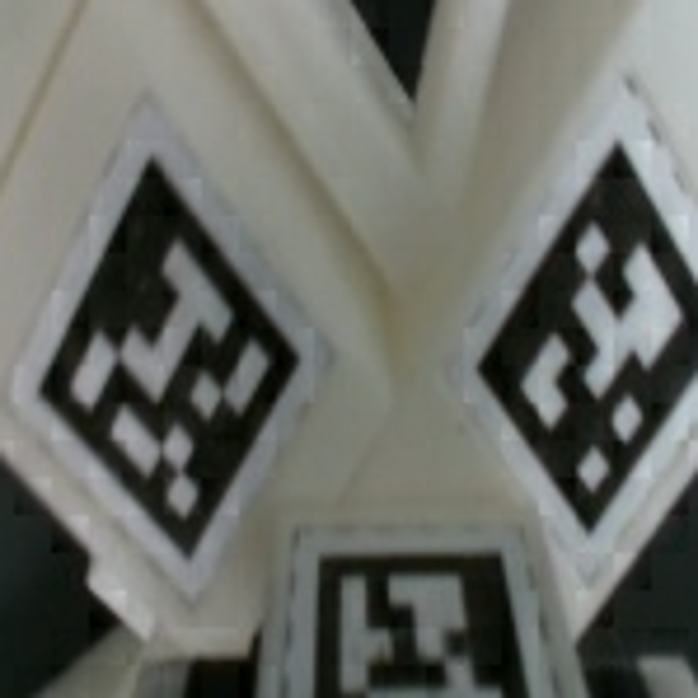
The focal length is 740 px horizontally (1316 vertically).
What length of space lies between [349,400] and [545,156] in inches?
1.07

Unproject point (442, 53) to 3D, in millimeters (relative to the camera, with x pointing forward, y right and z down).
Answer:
(87, 11, -20)

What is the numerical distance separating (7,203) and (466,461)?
54 mm

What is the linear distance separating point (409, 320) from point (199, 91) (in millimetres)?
29

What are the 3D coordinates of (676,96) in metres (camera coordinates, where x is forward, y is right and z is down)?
(0.078, 0.035, -0.015)

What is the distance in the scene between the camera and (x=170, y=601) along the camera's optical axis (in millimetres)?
93

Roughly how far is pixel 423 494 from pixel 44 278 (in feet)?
0.148

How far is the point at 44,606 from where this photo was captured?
7.95 inches

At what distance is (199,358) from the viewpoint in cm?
8.5

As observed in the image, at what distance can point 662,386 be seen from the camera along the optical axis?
0.087 m

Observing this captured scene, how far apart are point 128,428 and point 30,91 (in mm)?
24

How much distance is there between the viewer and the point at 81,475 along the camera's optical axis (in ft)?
0.291

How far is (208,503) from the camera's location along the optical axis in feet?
0.296

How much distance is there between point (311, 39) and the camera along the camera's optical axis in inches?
3.23

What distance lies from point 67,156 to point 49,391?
1.6 centimetres

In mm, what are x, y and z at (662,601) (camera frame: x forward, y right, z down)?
(194, 82, 37)

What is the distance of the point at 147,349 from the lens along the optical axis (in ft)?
0.278

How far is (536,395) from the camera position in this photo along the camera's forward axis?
0.087 meters
